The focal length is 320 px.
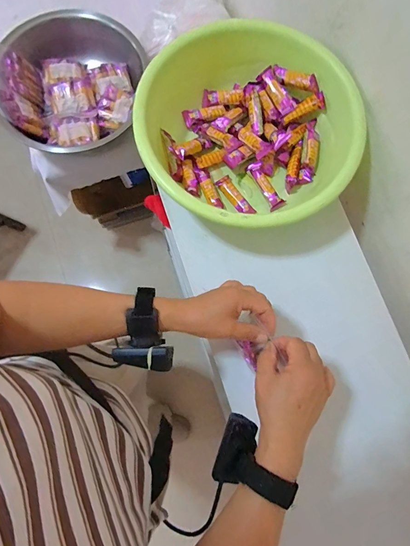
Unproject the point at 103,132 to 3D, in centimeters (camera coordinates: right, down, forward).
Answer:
(-26.2, -36.0, 82.4)

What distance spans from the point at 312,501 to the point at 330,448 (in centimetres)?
8.5

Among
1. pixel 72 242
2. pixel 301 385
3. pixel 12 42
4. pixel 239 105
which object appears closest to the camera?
pixel 301 385

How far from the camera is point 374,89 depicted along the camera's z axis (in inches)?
19.39

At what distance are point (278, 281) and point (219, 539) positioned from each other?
370 mm

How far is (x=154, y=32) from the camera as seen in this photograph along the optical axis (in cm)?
79.0

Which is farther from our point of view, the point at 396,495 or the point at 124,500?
the point at 396,495

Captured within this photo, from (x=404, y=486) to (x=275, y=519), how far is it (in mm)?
291

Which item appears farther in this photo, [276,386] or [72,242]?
[72,242]

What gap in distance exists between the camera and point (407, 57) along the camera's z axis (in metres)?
0.45

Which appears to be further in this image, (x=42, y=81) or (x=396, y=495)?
(x=42, y=81)

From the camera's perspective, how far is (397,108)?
1.571ft

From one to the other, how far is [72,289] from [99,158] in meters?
0.63

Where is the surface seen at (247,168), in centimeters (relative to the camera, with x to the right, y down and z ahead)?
(7.5, -18.6, 57.3)

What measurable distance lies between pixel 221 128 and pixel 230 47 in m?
0.12

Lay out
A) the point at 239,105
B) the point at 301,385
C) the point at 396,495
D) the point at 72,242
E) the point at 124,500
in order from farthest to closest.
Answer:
the point at 72,242 → the point at 239,105 → the point at 396,495 → the point at 301,385 → the point at 124,500

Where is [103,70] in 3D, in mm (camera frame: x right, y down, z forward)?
(-265, -530, 843)

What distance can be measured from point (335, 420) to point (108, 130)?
0.81 meters

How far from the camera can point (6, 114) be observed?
2.436 ft

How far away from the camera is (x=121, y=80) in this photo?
826 mm

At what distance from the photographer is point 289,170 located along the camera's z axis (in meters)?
0.57

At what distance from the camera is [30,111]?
2.584 ft

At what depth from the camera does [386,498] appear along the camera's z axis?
468 mm
